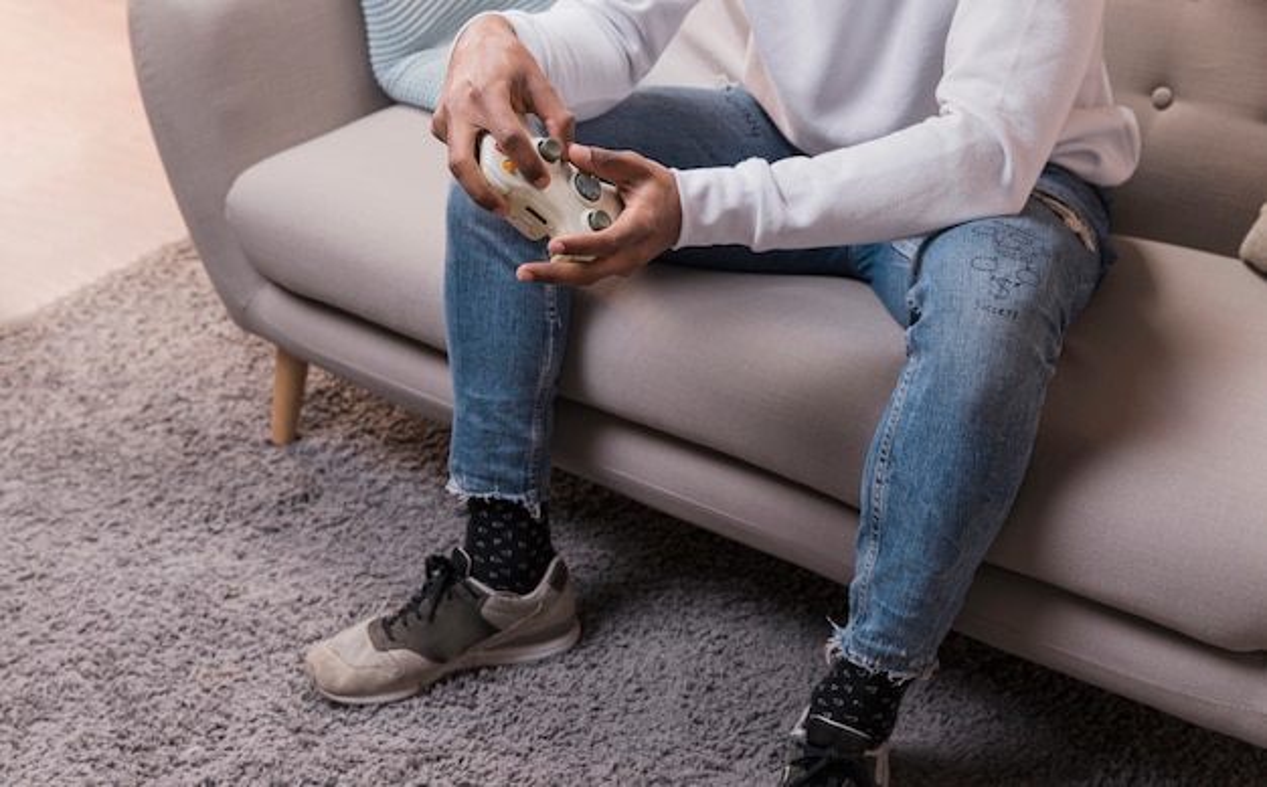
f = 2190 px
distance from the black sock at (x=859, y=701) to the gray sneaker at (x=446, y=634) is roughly 48 cm
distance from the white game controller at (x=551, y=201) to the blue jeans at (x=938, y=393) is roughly 40 cm
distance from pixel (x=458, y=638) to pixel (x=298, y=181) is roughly 58 cm
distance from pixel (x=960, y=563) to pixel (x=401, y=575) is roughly 76 cm
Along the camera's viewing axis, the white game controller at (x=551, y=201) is 203 cm out.
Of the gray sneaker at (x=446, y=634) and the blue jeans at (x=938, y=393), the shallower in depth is the blue jeans.
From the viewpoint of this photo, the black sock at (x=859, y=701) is 215 cm away.
